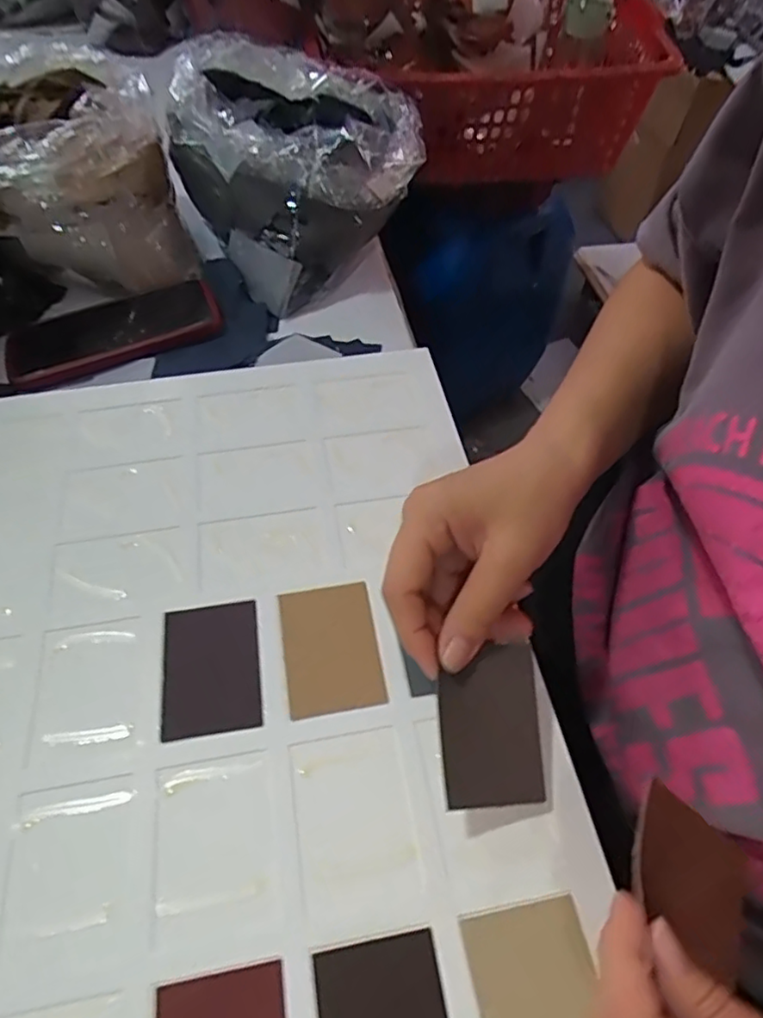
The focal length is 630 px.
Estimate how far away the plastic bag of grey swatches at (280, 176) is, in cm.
57.5
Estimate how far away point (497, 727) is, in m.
0.275
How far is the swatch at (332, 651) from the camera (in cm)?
32.5
